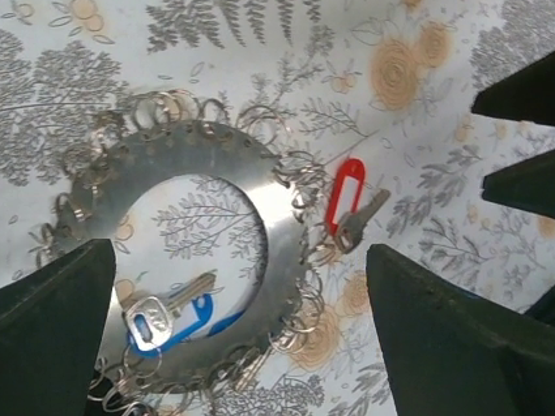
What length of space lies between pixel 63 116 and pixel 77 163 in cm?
2.2

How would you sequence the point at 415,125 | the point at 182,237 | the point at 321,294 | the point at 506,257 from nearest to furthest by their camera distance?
the point at 182,237 < the point at 321,294 < the point at 415,125 < the point at 506,257

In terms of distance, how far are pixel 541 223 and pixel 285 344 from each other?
0.886 ft

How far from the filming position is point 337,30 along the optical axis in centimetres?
30.0

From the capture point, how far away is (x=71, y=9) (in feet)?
0.707

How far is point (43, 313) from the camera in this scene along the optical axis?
96 millimetres

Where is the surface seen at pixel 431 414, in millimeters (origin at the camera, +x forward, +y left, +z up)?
(101, -29, -39)

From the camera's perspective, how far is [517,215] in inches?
16.79

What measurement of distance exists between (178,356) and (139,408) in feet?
0.104

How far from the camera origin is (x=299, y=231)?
293 mm

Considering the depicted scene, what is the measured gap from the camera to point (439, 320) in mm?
96

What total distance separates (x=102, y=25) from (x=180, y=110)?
0.175 feet

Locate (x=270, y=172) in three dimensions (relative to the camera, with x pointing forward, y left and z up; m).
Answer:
(0.279, 0.004, 0.019)

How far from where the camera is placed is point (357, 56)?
31.0 centimetres

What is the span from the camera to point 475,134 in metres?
0.384

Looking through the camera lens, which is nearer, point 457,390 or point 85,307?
point 457,390

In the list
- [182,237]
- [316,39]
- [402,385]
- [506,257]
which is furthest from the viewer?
[506,257]

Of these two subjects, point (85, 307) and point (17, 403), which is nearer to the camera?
point (17, 403)

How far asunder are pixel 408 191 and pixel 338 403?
147 mm

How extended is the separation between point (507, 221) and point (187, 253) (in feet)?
0.910

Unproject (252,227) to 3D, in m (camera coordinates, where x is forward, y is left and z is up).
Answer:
(0.284, 0.014, -0.011)

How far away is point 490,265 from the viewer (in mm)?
414
